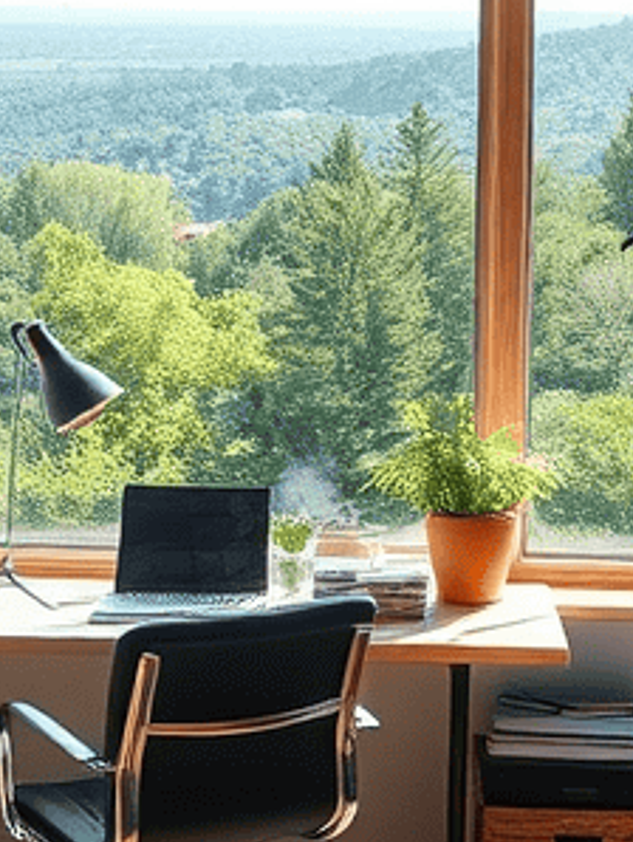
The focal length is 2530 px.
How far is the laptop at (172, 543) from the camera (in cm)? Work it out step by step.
Opposite edges: (117, 551), (269, 551)
Real size ≈ 31.4 cm
Apparent size = 269 - 117 = 152 px
Distance from the camera = focal length · real size / apparent size = 2530 · 31.4 / 152 = 522.6 cm
